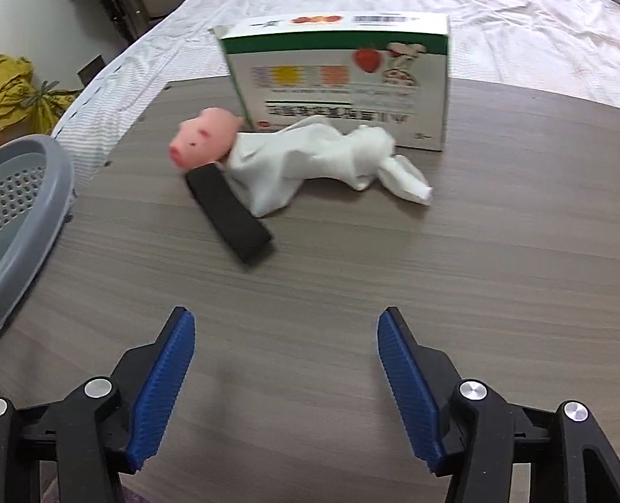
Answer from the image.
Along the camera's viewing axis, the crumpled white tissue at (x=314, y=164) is 0.18 meters out.
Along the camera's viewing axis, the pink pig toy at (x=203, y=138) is 0.21 meters out.
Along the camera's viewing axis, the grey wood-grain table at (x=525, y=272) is 0.16 meters out.
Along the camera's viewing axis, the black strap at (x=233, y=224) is 0.18 meters out.
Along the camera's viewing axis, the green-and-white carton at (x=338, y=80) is 0.19 meters out.
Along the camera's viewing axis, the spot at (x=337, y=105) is 0.20 meters out.
